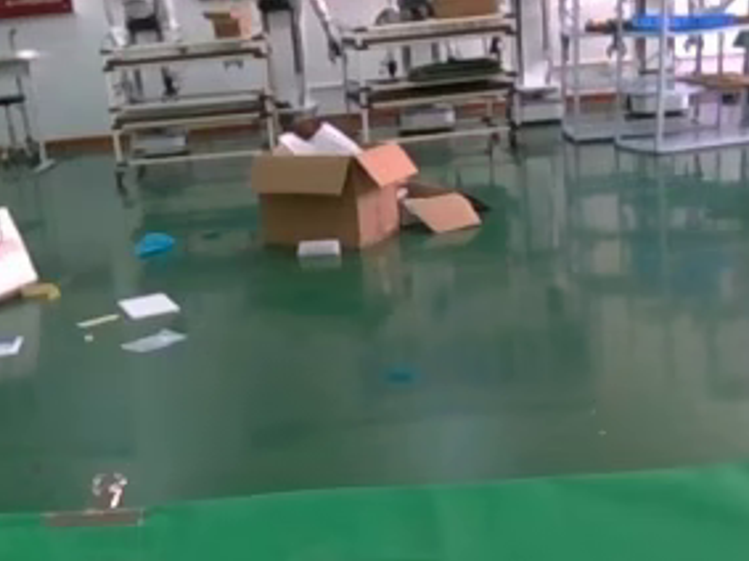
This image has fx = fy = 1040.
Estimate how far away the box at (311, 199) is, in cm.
477.0
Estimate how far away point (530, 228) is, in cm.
489.6
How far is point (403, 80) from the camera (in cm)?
679.4
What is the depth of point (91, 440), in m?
2.999
